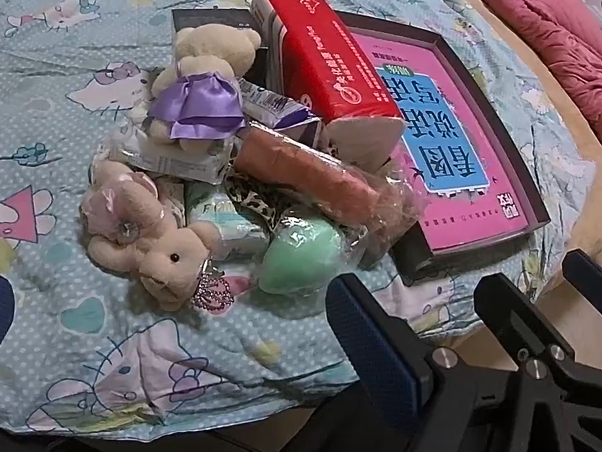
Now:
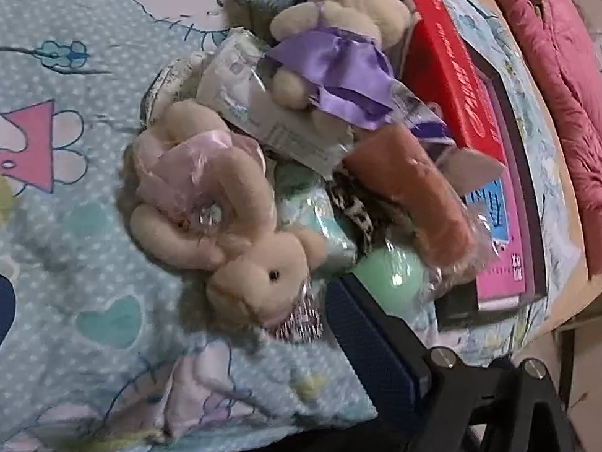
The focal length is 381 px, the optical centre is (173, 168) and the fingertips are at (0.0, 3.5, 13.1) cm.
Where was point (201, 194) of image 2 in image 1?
[117, 217]
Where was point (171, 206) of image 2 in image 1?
[106, 231]
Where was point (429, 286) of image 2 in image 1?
[349, 244]
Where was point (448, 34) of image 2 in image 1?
[320, 31]
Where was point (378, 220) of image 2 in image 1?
[285, 204]
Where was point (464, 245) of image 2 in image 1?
[366, 199]
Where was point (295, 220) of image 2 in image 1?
[199, 220]
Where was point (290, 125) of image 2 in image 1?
[169, 155]
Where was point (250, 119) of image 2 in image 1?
[144, 160]
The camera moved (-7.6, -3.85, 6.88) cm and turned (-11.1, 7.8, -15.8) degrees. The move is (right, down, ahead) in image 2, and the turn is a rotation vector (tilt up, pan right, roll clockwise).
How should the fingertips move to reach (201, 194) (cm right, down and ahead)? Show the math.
In image 1: (117, 217)
Lens distortion: small
With the camera's turn undone = (117, 217) rotated by (11.1, -7.8, 15.8) degrees = (62, 119)
Parallax in x = 62 - 201 = -139 px
Pixels from centre = 62 - 173 = -111 px
Depth = (focal length * move right - pixels from centre * move ahead) / parallax = (381 * (-7.6) - (-111) * 6.88) / (-139) = (-2895.6 - (-763.68)) / (-139) = -2131.92 / (-139) = 15.3 cm
Right of the camera = (x - centre x) * depth / focal length = (201 - 173) * 15.3 / 381 = 1.1 cm
Down from the camera = (y - centre y) * depth / focal length = (194 - 168) * 15.3 / 381 = 1.0 cm
From the fingertips = (right, down, depth) - fingertips = (1.1, 1.0, 15.3) - (0.0, 3.5, 13.1) = (1.1, -2.5, 2.2) cm
Between the fingers? no
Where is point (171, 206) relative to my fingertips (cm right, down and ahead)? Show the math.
In image 1: (106, 231)
Lens distortion: small
With the camera's turn undone = (106, 231) rotated by (11.1, -7.8, 15.8) degrees = (47, 130)
Parallax in x = 47 - 171 = -124 px
Pixels from centre = 47 - 173 = -126 px
Depth = (focal length * move right - pixels from centre * move ahead) / parallax = (381 * (-7.6) - (-126) * 6.88) / (-124) = (-2895.6 - (-866.88)) / (-124) = -2028.72 / (-124) = 16.4 cm
Right of the camera = (x - centre x) * depth / focal length = (171 - 173) * 16.4 / 381 = -0.1 cm
Down from the camera = (y - centre y) * depth / focal length = (206 - 168) * 16.4 / 381 = 1.6 cm
From the fingertips = (right, down, depth) - fingertips = (-0.1, 1.6, 16.4) - (0.0, 3.5, 13.1) = (-0.1, -1.9, 3.3) cm
Between the fingers? no
